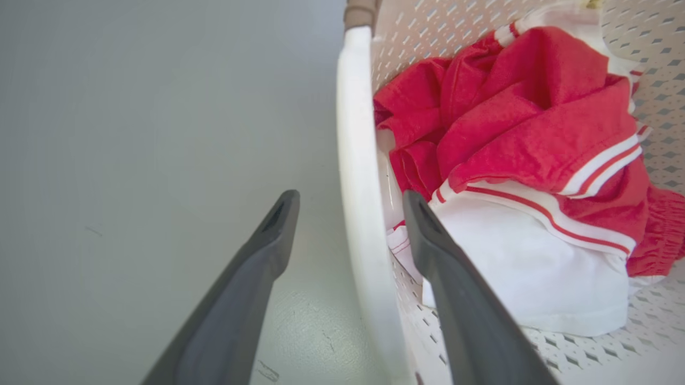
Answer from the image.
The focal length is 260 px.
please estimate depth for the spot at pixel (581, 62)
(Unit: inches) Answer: About 5.4 in.
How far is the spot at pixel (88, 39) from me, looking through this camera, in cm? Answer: About 35.0 cm.
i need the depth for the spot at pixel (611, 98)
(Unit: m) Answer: About 0.134 m.
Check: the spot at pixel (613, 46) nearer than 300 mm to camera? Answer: Yes.
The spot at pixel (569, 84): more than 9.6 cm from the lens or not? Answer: Yes.
